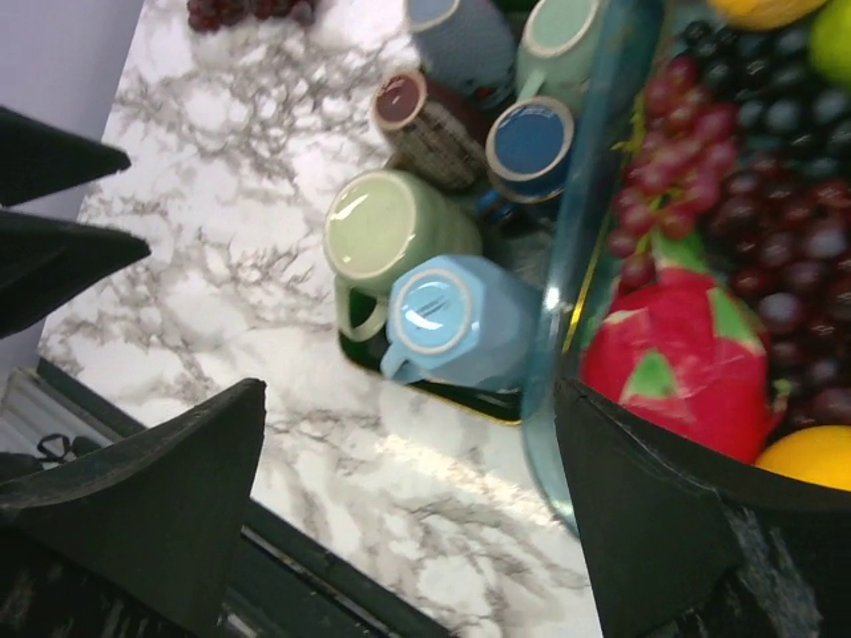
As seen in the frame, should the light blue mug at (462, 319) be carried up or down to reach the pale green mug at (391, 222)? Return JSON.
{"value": "up"}

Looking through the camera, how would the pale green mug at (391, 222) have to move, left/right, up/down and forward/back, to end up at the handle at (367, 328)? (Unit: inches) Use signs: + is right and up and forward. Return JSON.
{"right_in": -1.0, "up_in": -2.7, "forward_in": 3.3}

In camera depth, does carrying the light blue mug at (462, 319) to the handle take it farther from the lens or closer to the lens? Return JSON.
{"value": "farther"}

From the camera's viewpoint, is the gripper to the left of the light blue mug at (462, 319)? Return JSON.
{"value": true}

